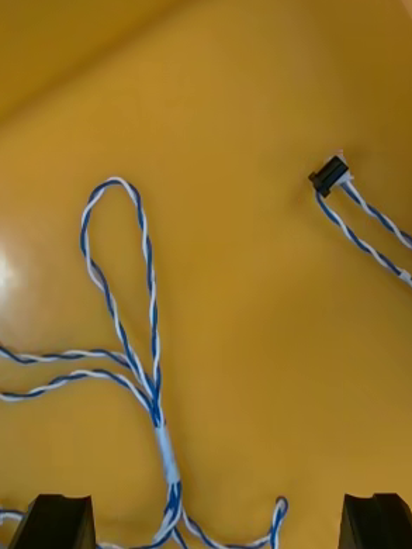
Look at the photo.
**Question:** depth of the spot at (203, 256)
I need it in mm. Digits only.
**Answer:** 163

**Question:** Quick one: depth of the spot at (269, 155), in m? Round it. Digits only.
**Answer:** 0.16

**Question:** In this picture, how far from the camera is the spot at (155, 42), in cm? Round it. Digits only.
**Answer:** 15

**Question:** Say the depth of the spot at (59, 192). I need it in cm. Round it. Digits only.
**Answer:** 16

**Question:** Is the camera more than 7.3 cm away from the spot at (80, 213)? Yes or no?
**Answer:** Yes.

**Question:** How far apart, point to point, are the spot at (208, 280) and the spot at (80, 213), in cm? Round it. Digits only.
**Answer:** 4

